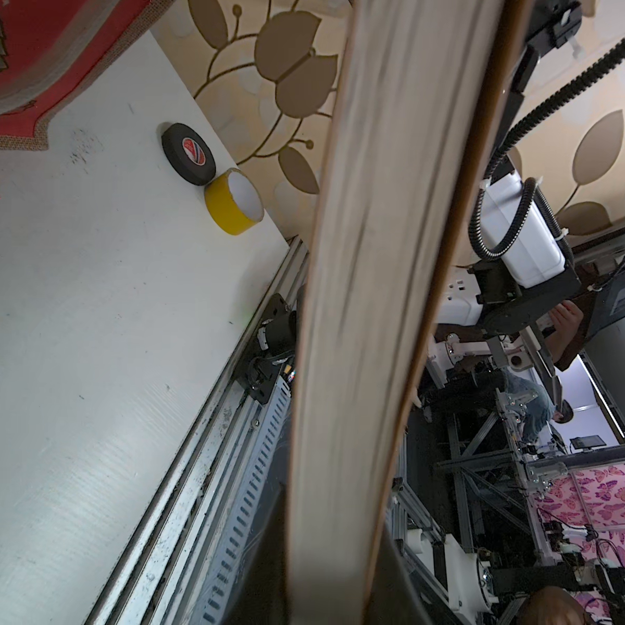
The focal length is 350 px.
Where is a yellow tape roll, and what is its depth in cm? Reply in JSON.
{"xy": [232, 198], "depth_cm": 54.0}
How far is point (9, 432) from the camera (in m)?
0.266
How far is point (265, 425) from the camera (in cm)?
49.9
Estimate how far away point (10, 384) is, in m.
0.276
